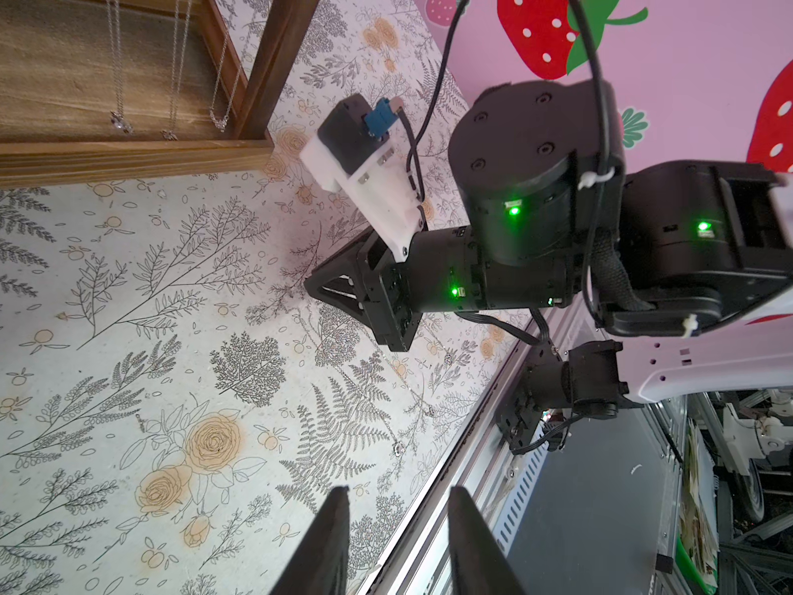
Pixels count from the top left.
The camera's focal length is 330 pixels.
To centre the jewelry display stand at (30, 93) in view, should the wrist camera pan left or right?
Left.
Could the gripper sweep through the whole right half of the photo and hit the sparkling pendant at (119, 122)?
No.
